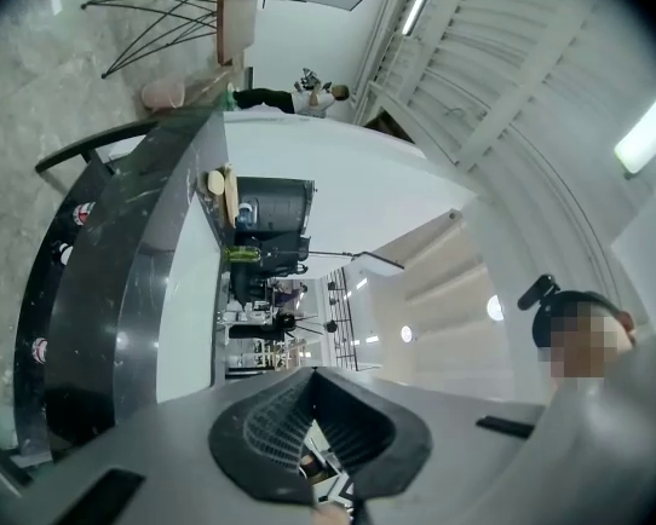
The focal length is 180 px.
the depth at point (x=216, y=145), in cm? 40.8 centimetres
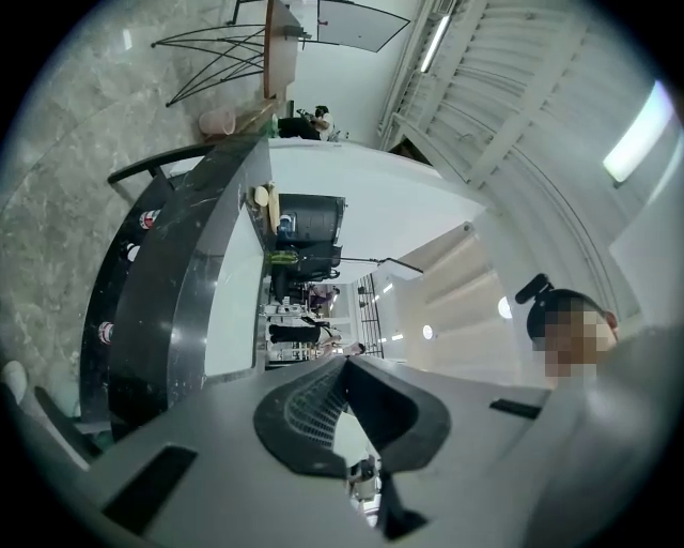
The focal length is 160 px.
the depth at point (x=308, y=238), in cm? 168.9 centimetres
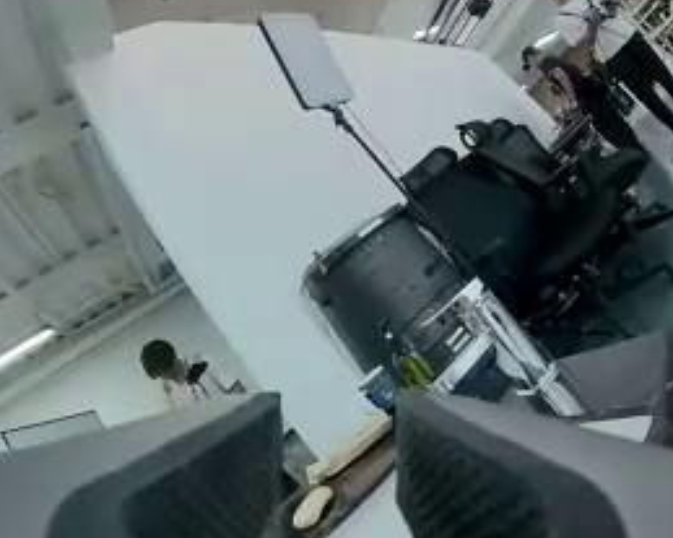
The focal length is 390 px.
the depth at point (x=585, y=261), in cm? 126.4 centimetres
